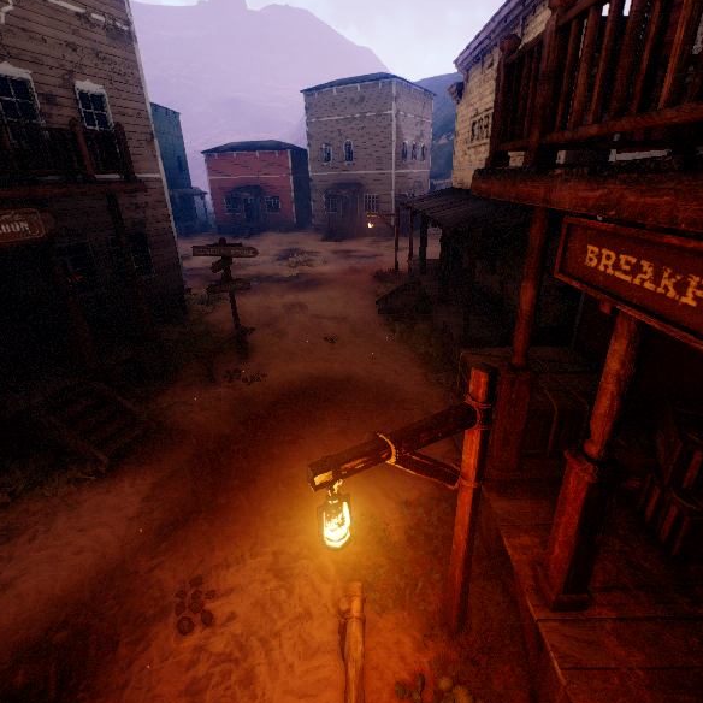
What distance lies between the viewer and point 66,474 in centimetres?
708

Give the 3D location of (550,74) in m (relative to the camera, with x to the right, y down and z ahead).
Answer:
(1.45, -2.02, 2.73)

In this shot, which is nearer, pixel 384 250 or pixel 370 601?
pixel 370 601

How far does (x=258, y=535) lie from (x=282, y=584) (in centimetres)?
91

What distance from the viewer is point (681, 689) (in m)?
3.12

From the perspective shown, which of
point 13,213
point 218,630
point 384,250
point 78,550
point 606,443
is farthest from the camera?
point 384,250

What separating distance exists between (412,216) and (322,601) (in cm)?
1653

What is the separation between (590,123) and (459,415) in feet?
7.03

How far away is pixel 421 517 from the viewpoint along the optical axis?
5.93 meters

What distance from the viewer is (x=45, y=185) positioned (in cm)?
695

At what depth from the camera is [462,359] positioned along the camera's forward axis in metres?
7.12

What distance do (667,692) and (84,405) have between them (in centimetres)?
955

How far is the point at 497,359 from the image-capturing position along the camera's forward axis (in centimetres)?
681

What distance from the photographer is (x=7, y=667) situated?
4.37 m

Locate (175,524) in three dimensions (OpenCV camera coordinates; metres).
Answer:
(-2.71, 2.65, 6.04)

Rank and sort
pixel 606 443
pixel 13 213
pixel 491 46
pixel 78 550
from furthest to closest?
1. pixel 491 46
2. pixel 13 213
3. pixel 78 550
4. pixel 606 443

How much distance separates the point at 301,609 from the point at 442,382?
6.22 m

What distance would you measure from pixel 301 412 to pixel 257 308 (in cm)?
802

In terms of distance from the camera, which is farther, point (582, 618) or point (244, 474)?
point (244, 474)

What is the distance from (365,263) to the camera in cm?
2315

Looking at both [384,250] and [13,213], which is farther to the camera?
[384,250]

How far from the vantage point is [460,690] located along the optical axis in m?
3.87

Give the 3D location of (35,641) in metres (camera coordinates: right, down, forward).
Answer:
(-3.67, 3.35, 4.61)
